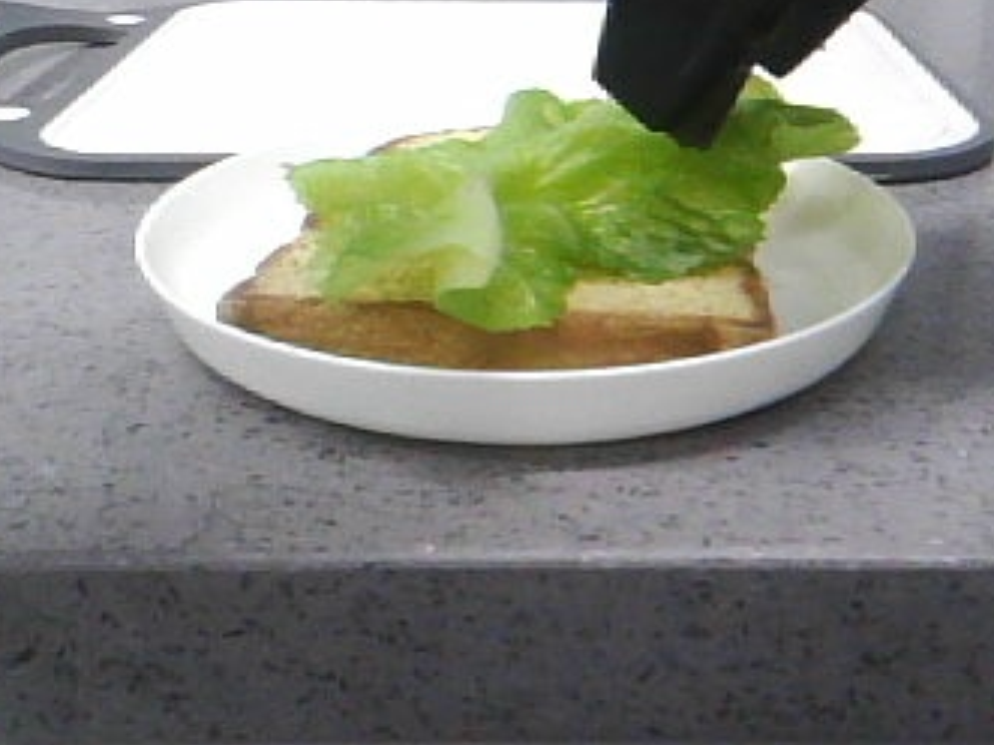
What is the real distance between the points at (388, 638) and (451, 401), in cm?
4.6
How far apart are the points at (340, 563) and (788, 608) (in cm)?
7.9
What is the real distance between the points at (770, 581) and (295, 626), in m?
0.084
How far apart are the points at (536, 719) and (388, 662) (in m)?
0.029
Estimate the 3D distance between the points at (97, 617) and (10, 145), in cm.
25.0
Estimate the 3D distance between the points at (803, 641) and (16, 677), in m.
0.142
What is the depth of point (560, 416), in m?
0.281
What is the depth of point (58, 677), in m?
0.267
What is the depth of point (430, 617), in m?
0.262
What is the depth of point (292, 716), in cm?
27.1
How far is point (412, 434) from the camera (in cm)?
28.7
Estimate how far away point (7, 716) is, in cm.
27.0
